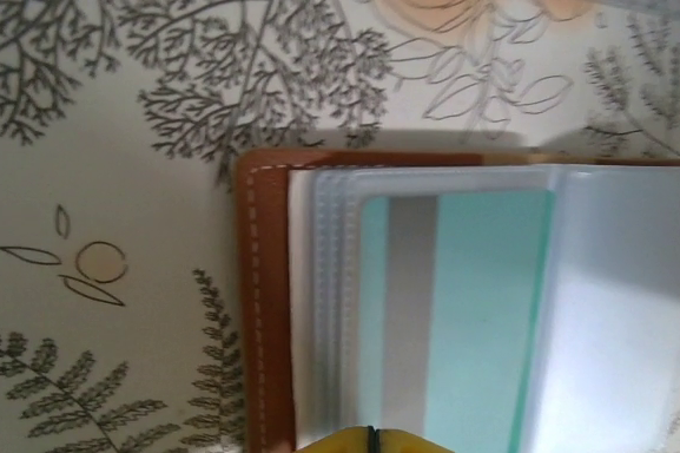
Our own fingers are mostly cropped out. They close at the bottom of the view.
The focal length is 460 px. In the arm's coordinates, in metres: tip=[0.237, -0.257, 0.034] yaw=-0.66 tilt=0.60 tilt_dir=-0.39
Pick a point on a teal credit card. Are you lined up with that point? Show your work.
Teal credit card: pixel (484, 319)
Where the gripper would land if lowered vertically: (347, 427)
Offset right in the picture ≈ 0.037 m
Offset up in the picture ≈ 0.020 m
Picture right, in the arm's axes = (cos(yaw), sin(yaw)) = (cos(-0.66), sin(-0.66)) = (0.790, -0.613)
Picture up, in the arm's axes = (-sin(yaw), cos(yaw)) = (0.613, 0.790)
Move = offset right × picture right + offset up × picture up = 0.037 × (0.790, -0.613) + 0.020 × (0.613, 0.790) = (0.041, -0.007) m
New position = tip + move = (0.237, -0.257) + (0.041, -0.007) = (0.278, -0.264) m
Distance to move = √(0.041² + (-0.007)²) = 0.042 m
Lined up (within 0.02 m)? 0.042 ≥ 0.02, so no
